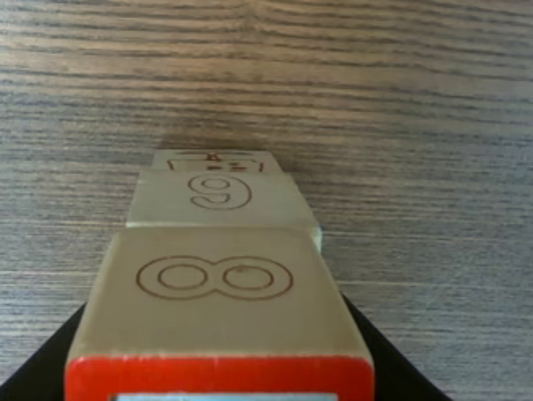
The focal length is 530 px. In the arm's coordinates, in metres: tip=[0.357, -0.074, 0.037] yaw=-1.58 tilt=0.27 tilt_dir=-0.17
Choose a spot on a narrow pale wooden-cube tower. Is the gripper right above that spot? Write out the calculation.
Narrow pale wooden-cube tower: at (216, 338)
Spot straight below the gripper: (208, 219)
Offset right in the picture ~ -0.001 m
Offset up in the picture ~ 0.015 m (measured in the arm's xy plane; from this camera angle, the point appears below the landing spot)
Picture right, in the arm's axes = (cos(yaw), sin(yaw)) = (cos(-1.58), sin(-1.58)) = (-0.009, -1.000)
Picture up, in the arm's axes = (-sin(yaw), cos(yaw)) = (1.000, -0.009)
Move = offset right * picture right + offset up * picture up = -0.001 * (-0.009, -1.000) + 0.015 * (1.000, -0.009) = (0.015, 0.001) m
Target = tip + move = (0.357, -0.074) + (0.015, 0.001) = (0.372, -0.073) m
Length of the move = sqrt(0.015**2 + 0.001**2) = 0.015 m
Lined up (within 0.02 m)? 0.015 < 0.02, so yes
